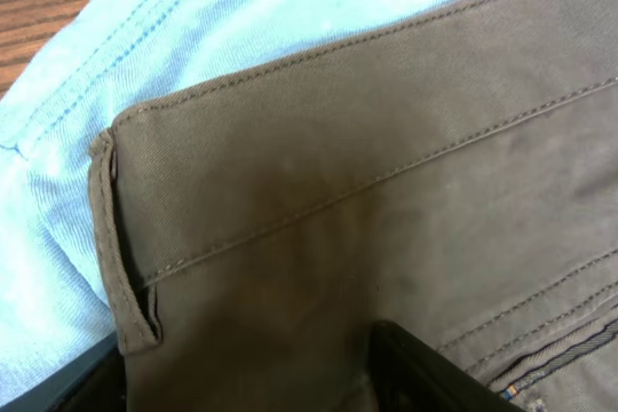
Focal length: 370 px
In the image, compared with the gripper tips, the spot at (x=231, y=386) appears lower.
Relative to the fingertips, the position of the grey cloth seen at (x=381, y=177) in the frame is higher.
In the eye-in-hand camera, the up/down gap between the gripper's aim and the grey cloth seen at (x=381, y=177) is 0.03 m up.
